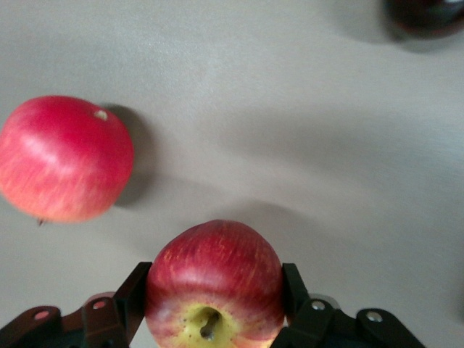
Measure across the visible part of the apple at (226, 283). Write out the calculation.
Physical span ≈ 6.4 cm
Edges: (146, 283), (282, 283)
Span in pixels = 282 - 146 = 136 px
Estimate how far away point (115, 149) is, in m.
0.165
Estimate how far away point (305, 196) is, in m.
0.202
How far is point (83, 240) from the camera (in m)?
0.241
